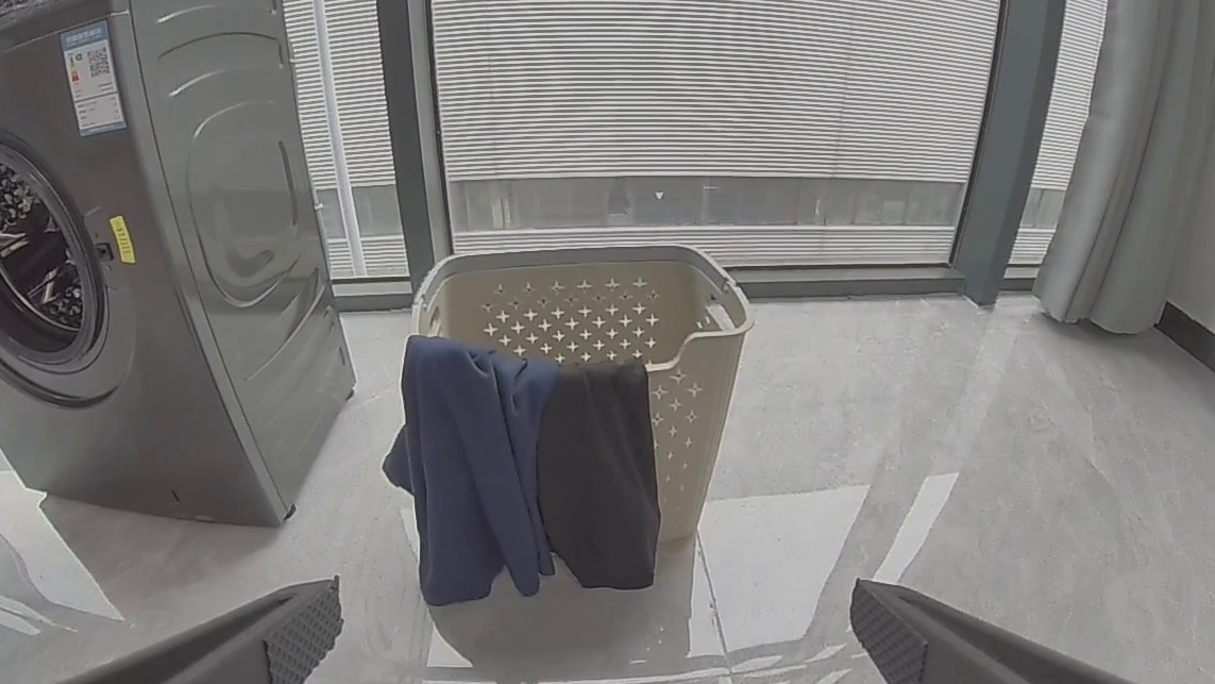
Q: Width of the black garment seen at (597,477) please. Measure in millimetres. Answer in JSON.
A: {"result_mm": 132}
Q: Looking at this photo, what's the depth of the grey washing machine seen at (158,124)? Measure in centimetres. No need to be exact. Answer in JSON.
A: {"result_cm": 49}
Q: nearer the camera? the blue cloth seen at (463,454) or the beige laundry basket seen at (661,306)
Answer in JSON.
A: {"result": "blue cloth"}
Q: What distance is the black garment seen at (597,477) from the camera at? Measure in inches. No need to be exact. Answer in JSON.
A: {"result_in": 23}
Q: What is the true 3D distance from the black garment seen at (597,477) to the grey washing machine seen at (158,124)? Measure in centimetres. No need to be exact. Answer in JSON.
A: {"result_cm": 61}
